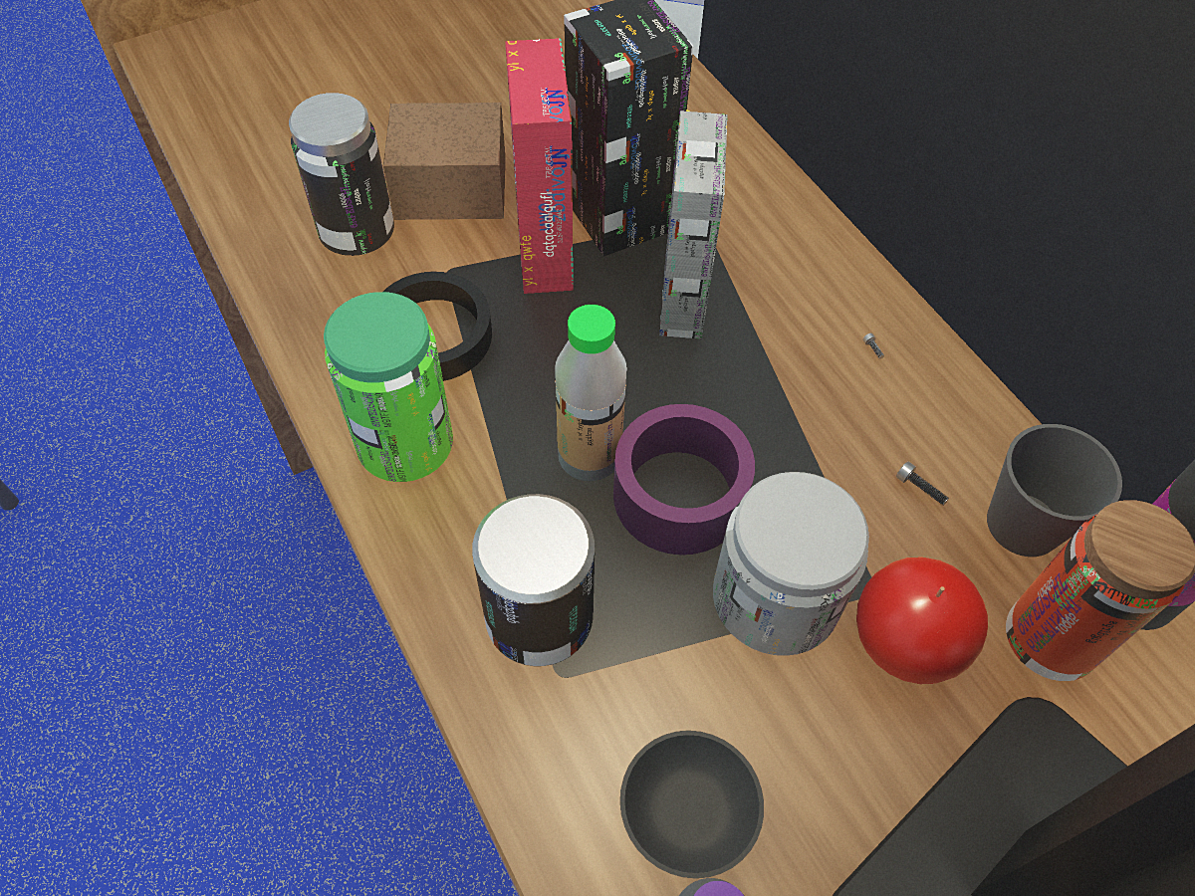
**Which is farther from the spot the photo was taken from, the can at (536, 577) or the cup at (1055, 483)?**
the cup

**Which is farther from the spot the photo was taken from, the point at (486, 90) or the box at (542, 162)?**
the point at (486, 90)

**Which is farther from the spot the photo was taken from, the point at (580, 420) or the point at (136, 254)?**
the point at (136, 254)

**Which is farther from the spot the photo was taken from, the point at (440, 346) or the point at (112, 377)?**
the point at (112, 377)

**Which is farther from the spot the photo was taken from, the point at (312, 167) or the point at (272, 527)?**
the point at (272, 527)

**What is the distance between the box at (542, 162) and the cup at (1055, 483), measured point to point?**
44 cm

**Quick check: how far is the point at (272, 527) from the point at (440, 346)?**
96 cm

